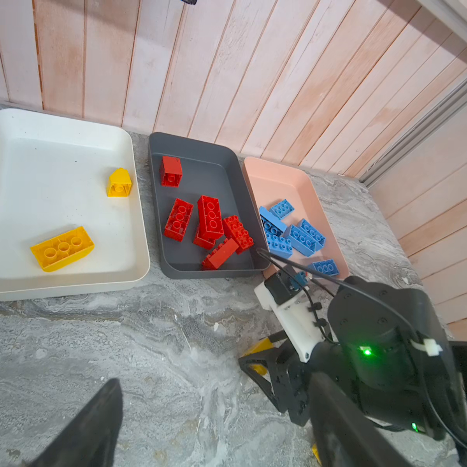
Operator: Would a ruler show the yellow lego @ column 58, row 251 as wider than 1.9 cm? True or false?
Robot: True.
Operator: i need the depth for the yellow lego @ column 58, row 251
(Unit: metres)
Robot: 0.328 m.
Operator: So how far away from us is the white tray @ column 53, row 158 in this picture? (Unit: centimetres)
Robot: 41.3 cm.
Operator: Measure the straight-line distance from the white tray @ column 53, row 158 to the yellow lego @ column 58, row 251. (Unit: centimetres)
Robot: 17.0 cm.
